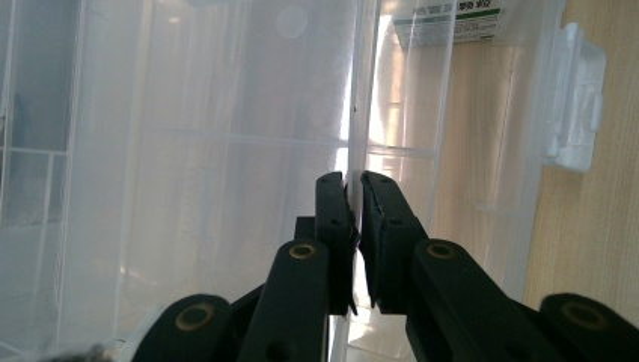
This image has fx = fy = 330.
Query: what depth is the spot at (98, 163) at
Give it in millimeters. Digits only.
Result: 266
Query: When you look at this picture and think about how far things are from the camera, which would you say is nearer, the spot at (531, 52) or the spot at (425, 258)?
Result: spot at (425, 258)
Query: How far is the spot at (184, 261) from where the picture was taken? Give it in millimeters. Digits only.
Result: 238
